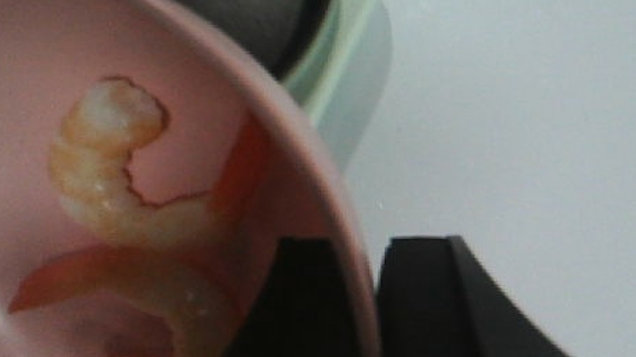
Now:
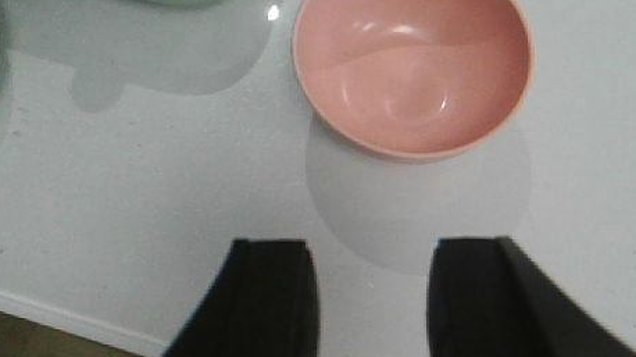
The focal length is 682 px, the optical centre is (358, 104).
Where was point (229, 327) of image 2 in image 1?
on the gripper
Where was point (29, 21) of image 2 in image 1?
out of view
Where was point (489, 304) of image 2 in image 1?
on the gripper
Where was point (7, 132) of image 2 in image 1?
out of view
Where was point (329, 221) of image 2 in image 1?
out of view
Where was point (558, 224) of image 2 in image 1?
out of view
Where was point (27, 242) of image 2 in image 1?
out of view
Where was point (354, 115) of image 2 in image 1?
out of view
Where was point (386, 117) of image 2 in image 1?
out of view
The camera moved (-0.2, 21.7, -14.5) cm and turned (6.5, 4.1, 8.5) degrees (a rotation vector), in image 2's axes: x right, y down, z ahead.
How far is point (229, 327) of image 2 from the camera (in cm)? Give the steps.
Match in image 1: it moves with the camera, so can't triangulate
Depth ≈ 8.9 cm
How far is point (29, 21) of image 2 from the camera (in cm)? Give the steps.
Match in image 1: out of view, so can't triangulate
Depth ≈ 43.4 cm
